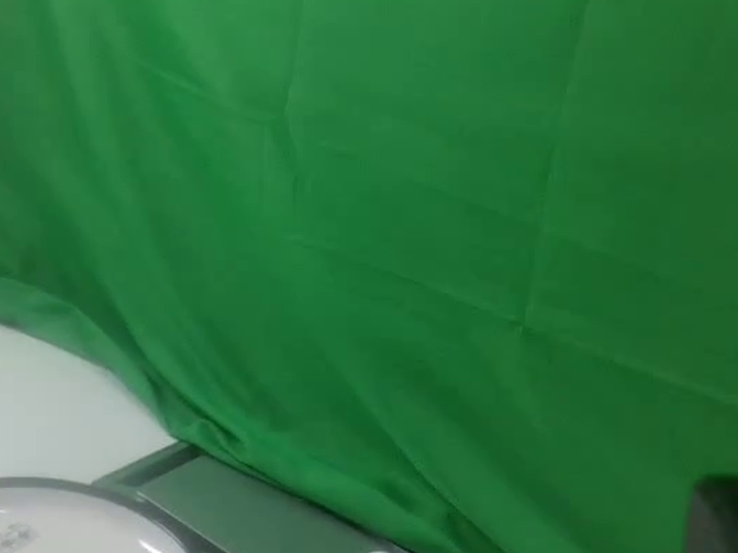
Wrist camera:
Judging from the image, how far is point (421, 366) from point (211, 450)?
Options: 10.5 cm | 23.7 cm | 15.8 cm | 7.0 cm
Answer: 15.8 cm
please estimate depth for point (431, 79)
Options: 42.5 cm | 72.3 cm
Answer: 72.3 cm
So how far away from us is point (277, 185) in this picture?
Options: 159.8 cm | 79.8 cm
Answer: 79.8 cm
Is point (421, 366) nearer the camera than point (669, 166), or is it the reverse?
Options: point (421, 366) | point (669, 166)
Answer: point (669, 166)
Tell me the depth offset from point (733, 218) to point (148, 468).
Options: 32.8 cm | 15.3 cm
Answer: 15.3 cm
